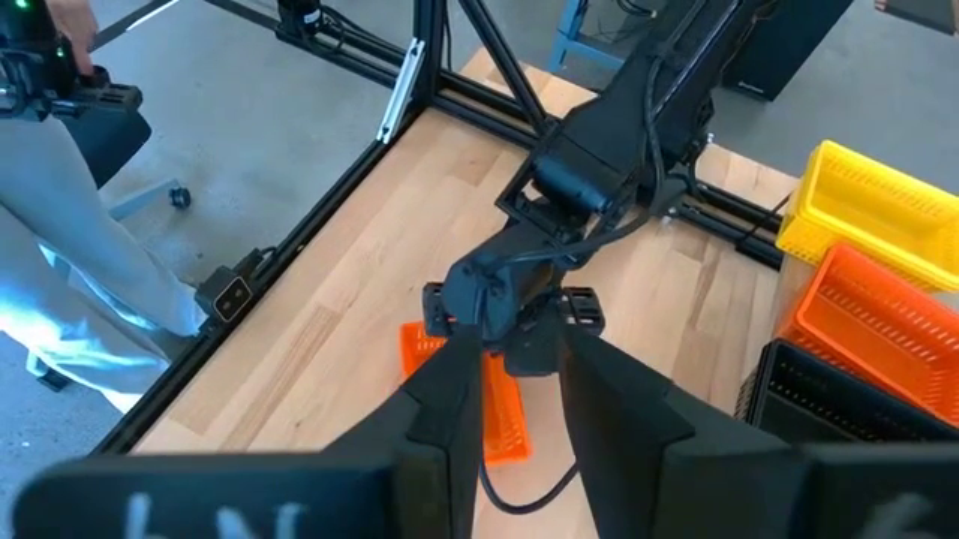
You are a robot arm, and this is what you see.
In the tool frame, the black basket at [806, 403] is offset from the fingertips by 266 millimetres right, 192 millimetres down and 240 millimetres forward.
